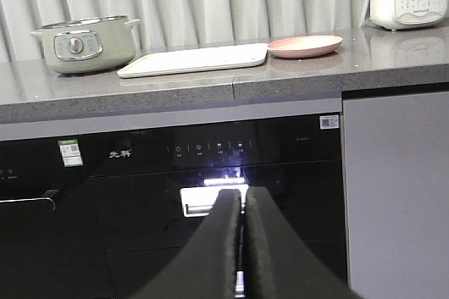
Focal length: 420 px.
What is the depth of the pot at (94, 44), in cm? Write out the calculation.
Real size ≈ 24.7 cm
Opposite edges: (43, 51), (133, 39)
Size in pixels = √((133 - 43)² + (51 - 39)²) = 91 px
Depth = focal length × real size / size in pixels = 420 × 24.7 / 91 = 114.0 cm
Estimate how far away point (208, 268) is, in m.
0.07
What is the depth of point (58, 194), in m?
0.98
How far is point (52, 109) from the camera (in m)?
0.93
